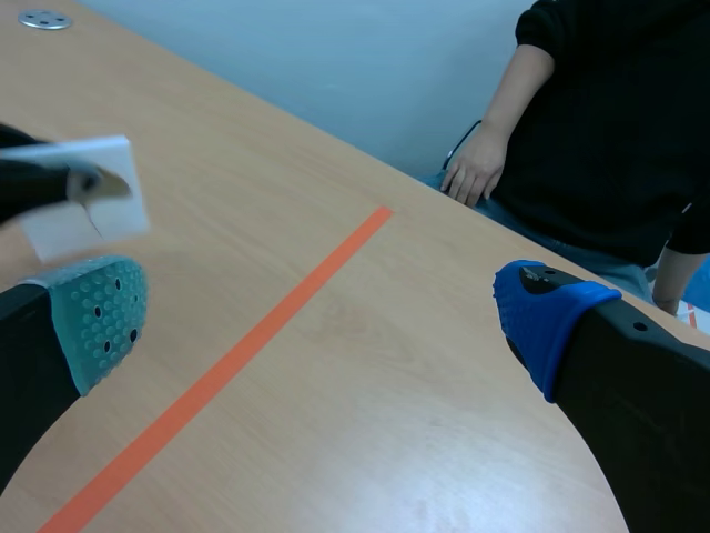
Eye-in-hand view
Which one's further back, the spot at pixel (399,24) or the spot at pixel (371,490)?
the spot at pixel (399,24)

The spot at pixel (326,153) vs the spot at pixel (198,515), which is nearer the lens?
the spot at pixel (198,515)

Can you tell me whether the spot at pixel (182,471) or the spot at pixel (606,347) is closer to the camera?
the spot at pixel (606,347)

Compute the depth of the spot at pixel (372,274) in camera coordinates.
19.2 inches

